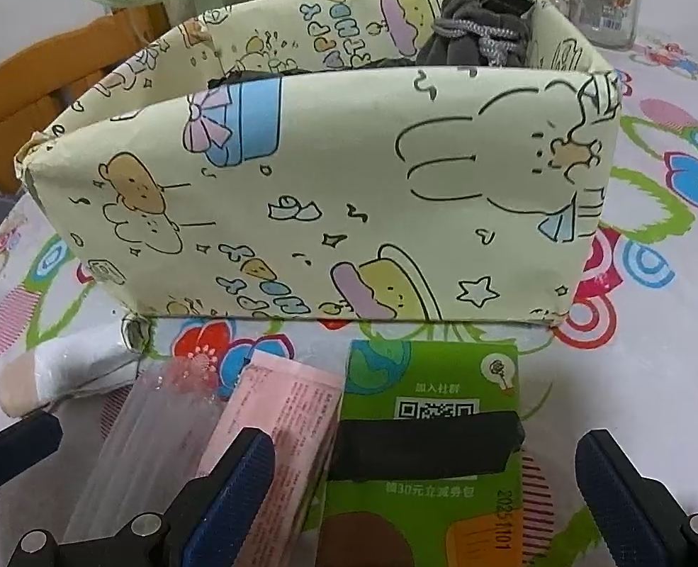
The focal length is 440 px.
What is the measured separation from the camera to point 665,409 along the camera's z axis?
118 mm

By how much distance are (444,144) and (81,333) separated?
0.575 feet

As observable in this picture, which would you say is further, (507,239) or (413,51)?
(413,51)

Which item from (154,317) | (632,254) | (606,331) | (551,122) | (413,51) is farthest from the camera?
(413,51)

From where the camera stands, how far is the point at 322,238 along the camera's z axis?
0.13 m

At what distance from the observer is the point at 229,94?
0.10m

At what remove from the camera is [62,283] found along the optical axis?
0.23 m

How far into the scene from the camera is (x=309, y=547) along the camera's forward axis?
116 mm

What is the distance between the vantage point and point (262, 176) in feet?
0.37

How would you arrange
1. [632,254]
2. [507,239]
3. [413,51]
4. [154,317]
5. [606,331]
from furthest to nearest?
[413,51] > [154,317] > [632,254] > [606,331] > [507,239]

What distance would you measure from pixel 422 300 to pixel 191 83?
0.599 ft

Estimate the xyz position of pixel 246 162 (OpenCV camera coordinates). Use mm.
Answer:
(-27, -31, 109)

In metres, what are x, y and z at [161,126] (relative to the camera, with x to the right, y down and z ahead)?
(-0.052, -0.042, 0.105)

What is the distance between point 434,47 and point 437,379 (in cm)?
14.4

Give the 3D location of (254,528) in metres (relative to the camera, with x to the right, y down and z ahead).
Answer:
(-0.032, 0.073, 0.116)

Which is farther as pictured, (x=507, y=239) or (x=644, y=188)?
(x=644, y=188)

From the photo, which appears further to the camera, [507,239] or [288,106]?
[507,239]

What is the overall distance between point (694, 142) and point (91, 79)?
2.727ft

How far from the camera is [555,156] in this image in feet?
0.31

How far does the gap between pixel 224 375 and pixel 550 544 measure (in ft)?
0.43

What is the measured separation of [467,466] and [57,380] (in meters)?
0.18

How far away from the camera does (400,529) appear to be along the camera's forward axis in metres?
0.09

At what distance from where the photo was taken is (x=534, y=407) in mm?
132
